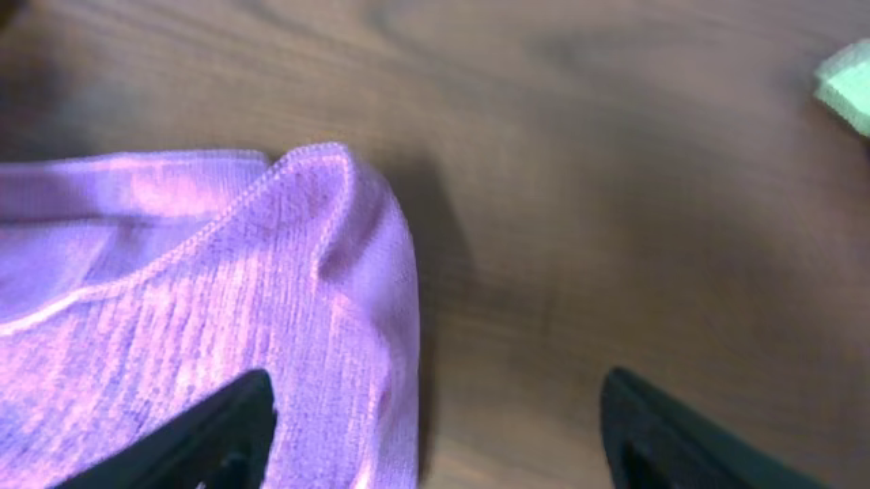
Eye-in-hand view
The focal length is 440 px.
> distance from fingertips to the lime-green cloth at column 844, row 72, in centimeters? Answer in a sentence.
From the fingertips, the distance to the lime-green cloth at column 844, row 72 comes to 28.9 cm.
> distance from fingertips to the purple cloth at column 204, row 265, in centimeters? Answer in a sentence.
From the fingertips, the distance to the purple cloth at column 204, row 265 comes to 14.5 cm.
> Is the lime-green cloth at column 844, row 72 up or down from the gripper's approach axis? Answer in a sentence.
In the gripper frame, pointing straight at the lime-green cloth at column 844, row 72 requires the gripper to move up.
